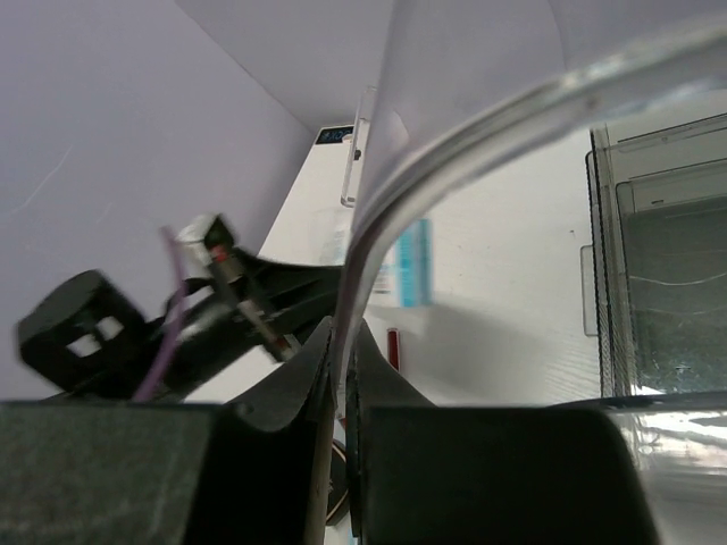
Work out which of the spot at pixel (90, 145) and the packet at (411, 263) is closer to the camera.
the packet at (411, 263)
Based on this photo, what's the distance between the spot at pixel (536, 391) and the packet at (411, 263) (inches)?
roughly 7.3 in
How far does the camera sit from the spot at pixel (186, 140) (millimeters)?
roughly 705 mm
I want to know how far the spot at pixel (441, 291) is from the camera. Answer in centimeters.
roughly 52.1 cm
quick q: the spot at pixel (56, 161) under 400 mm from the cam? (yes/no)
no
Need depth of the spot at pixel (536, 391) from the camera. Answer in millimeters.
roughly 408 mm
